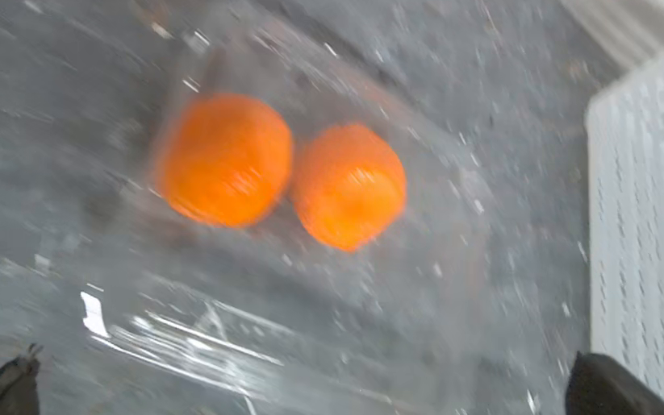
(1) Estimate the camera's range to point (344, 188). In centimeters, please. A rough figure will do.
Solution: 26 centimeters
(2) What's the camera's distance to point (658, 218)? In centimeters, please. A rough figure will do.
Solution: 41 centimeters
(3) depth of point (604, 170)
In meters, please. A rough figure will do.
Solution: 0.47 meters
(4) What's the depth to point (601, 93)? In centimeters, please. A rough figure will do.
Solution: 50 centimeters
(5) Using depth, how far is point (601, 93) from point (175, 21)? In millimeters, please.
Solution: 407 millimeters
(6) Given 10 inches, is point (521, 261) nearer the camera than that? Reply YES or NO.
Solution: NO
